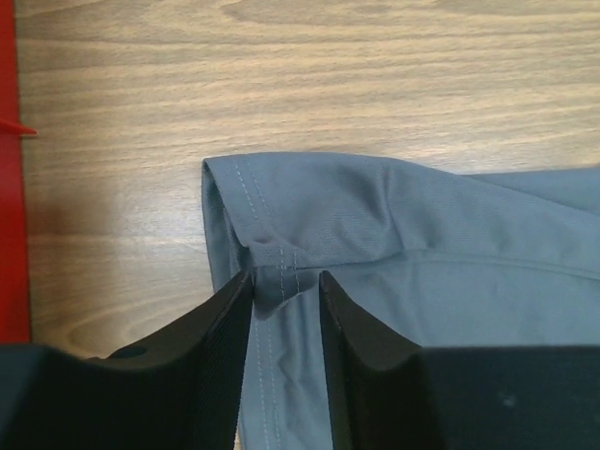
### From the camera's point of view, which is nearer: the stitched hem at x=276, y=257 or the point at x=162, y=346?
Should be the point at x=162, y=346.

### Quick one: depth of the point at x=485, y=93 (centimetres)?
It's about 21.2 centimetres away.

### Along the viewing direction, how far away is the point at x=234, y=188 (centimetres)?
The point at x=234, y=188 sits about 19.4 centimetres away.

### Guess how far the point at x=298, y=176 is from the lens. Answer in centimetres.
19.6 centimetres.

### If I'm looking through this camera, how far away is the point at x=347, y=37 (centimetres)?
20.9 centimetres, roughly.

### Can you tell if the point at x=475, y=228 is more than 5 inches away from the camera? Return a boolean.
True

